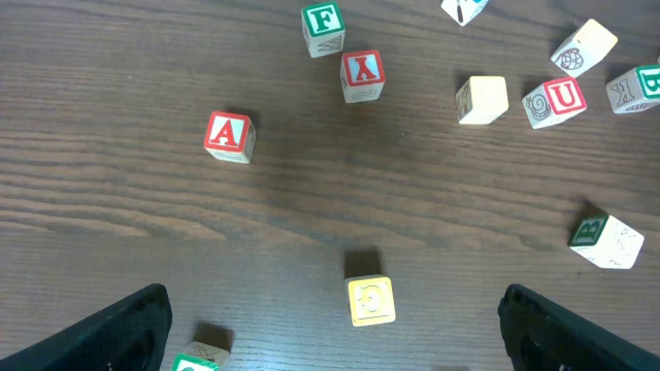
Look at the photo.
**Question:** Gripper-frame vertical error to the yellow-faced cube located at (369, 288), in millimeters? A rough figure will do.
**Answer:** down: 94mm

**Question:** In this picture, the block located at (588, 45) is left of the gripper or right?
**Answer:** right

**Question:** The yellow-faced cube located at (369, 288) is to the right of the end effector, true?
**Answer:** yep

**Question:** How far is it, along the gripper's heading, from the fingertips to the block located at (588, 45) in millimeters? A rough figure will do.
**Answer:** 234mm

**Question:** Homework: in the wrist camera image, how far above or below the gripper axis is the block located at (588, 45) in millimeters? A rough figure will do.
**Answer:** up: 55mm

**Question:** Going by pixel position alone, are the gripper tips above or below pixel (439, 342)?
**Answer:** above

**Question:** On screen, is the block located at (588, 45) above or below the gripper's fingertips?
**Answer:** above

